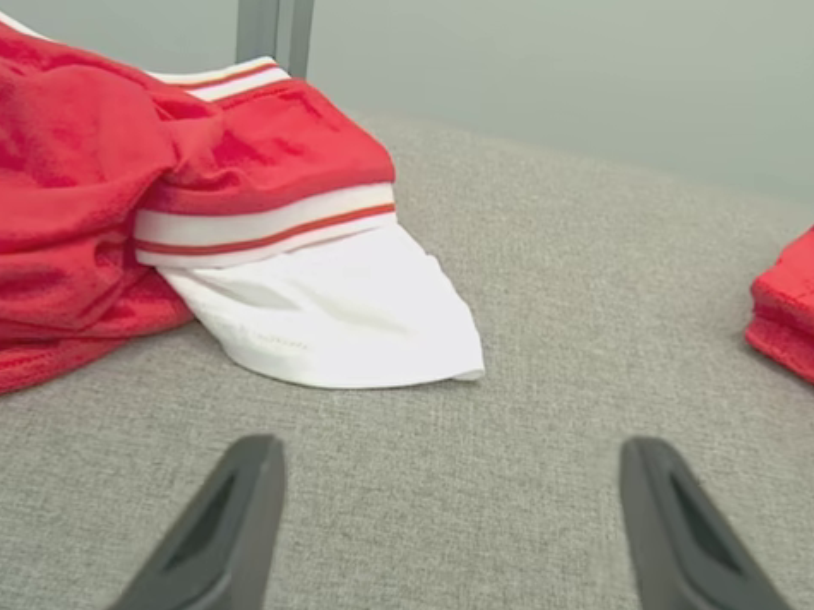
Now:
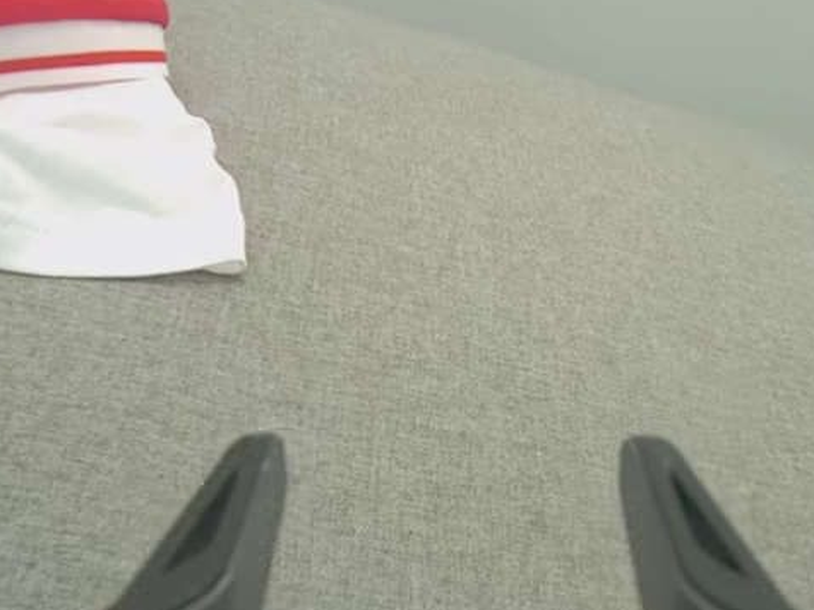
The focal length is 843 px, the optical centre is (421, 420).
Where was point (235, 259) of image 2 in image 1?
[477, 369]
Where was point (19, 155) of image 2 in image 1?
[317, 297]
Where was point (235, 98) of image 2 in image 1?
[440, 232]
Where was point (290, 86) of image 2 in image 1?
[480, 217]
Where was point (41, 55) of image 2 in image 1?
[320, 218]
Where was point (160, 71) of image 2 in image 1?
[393, 218]
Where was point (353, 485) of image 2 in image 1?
[591, 546]
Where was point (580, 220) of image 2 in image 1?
[735, 316]
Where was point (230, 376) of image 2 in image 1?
[484, 461]
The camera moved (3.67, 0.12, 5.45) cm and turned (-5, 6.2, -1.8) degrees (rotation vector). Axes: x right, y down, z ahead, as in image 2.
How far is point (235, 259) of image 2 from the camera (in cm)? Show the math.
Match in image 1: (477, 369)
Lens distortion: small
Corrected for the turn = (477, 369) rotated by (5, -6.2, 1.8) degrees = (388, 295)
Parallax in x = 388 - 235 = 153 px
Pixels from centre = 388 - 421 = -33 px
Depth = (focal length * move right - pixels from centre * move ahead) / parallax = (843 * 3.67 - (-33) * 5.45) / 153 = (3093.81 - (-179.85)) / 153 = 3273.66 / 153 = 21.4 cm
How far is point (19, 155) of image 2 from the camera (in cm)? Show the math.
Match in image 1: (317, 297)
Lens distortion: small
Corrected for the turn = (317, 297) rotated by (5, -6.2, 1.8) degrees = (225, 213)
Parallax in x = 225 - 19 = 206 px
Pixels from centre = 225 - 421 = -196 px
Depth = (focal length * move right - pixels from centre * move ahead) / parallax = (843 * 3.67 - (-196) * 5.45) / 206 = (3093.81 - (-1068.2)) / 206 = 4162.01 / 206 = 20.2 cm
